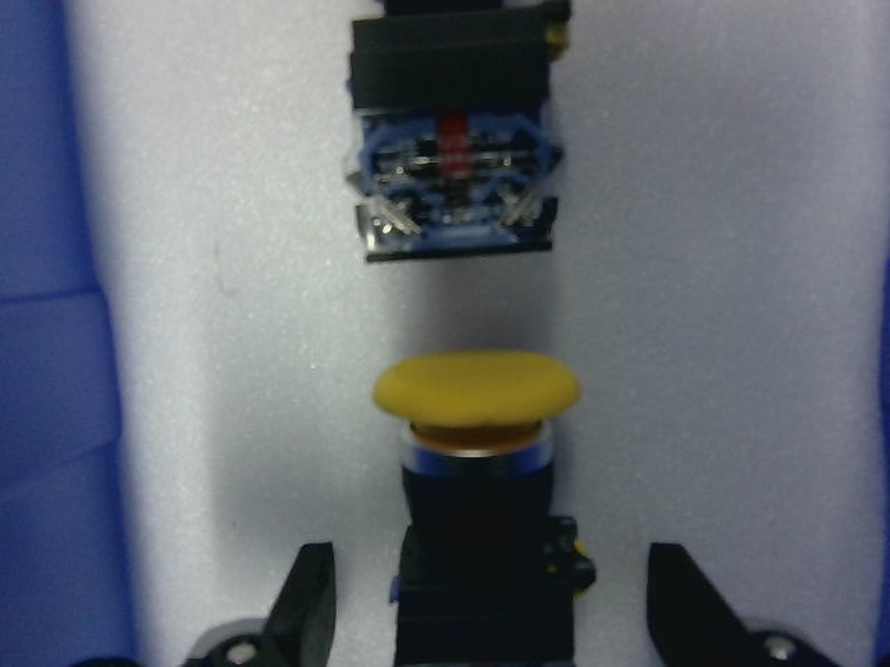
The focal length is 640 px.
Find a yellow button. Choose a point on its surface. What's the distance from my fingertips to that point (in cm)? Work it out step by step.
Where the fingertips would meet: pixel (498, 567), depth ~ 16.0 cm
Yellow button: pixel (474, 388), depth ~ 11.6 cm
Forward = object depth - fingertip depth = 11.6 - 16.0 = -4.4 cm
Right of the fingertips ~ -0.8 cm
Down from the fingertips ~ -4.8 cm
Distance = sqrt(forward**2 + right**2 + down**2) = sqrt((-4.4)**2 + (-0.8)**2 + (-4.8)**2) = 6.6 cm
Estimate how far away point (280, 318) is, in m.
0.141
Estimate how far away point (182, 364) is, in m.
0.142
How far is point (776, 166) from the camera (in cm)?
13.5
